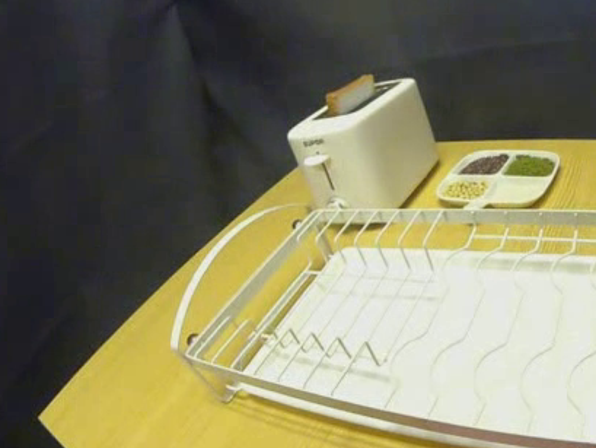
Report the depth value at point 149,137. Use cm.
105cm
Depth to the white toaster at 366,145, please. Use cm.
59cm
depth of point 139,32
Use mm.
967mm
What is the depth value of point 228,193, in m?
1.22m
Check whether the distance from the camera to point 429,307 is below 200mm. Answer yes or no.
no
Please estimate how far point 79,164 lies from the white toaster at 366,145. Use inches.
27in
